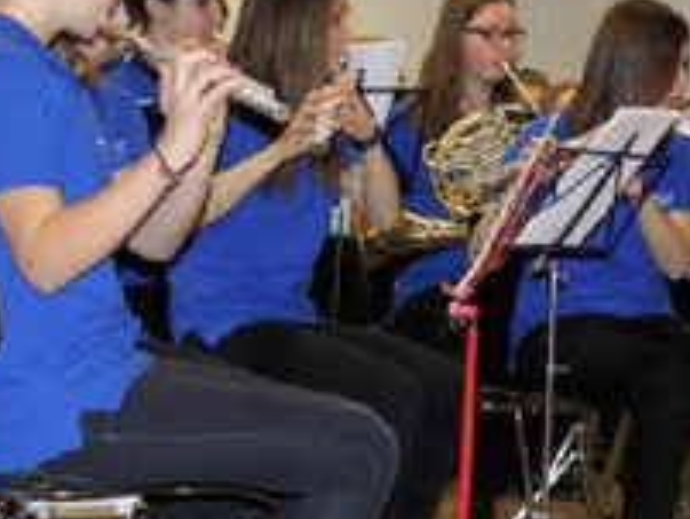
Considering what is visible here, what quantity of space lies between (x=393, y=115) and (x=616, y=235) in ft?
2.04

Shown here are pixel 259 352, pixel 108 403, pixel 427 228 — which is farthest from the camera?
pixel 427 228

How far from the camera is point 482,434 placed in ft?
21.8

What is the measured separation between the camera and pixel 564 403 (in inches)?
219

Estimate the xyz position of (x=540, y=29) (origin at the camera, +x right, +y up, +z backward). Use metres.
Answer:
(1.00, 1.18, -12.64)

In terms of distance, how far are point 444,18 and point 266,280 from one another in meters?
1.33

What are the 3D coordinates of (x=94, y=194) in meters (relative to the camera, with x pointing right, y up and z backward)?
(-0.36, 0.09, -3.53)

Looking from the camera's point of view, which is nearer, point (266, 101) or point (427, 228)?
point (266, 101)

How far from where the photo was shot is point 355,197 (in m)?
5.14

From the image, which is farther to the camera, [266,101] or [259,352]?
[259,352]

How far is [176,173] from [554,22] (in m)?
9.50

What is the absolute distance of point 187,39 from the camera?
16.8 ft

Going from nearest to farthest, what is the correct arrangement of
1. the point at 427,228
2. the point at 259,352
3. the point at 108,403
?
1. the point at 108,403
2. the point at 259,352
3. the point at 427,228

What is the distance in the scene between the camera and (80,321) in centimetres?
361

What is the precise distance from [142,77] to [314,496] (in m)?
1.73

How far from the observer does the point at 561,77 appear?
505 inches

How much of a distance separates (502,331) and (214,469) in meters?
2.36

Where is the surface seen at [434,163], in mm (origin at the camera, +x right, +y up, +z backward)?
(205, 221, -5681)

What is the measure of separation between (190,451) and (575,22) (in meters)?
9.44

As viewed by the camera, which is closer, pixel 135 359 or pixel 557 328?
pixel 135 359

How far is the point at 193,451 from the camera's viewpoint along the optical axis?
3.59 meters

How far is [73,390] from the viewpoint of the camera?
359cm

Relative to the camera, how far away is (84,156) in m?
3.58
